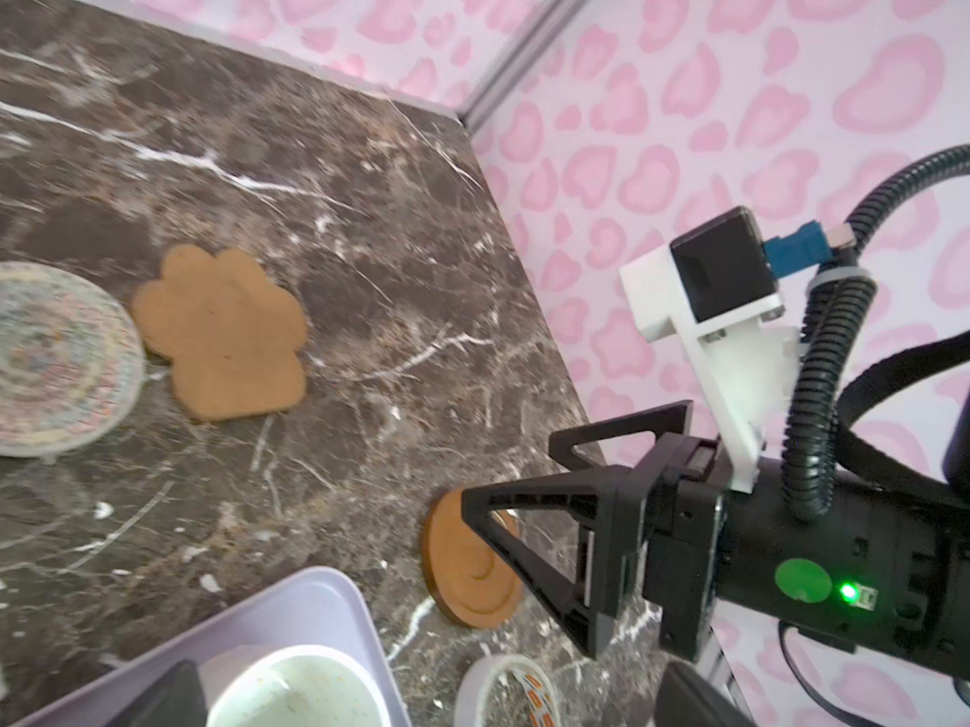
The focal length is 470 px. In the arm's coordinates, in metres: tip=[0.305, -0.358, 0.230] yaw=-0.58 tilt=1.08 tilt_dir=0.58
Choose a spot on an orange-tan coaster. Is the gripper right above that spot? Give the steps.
Orange-tan coaster: pixel (216, 319)
Spot straight below the gripper: (225, 688)
Offset right in the image ≈ -0.018 m
Offset up in the image ≈ 0.210 m
Image right, in the arm's axes = (cos(yaw), sin(yaw)) = (cos(-0.58), sin(-0.58)) = (0.836, -0.548)
Image up, in the arm's axes = (-sin(yaw), cos(yaw)) = (0.548, 0.836)
Move = offset right × image right + offset up × image up = -0.018 × (0.836, -0.548) + 0.210 × (0.548, 0.836) = (0.100, 0.185) m
New position = tip + move = (0.305, -0.358) + (0.100, 0.185) = (0.405, -0.173) m
Length of the move = √(0.100² + 0.185²) = 0.210 m
Lined up (within 0.02 m)? 0.210 ≥ 0.02, so no
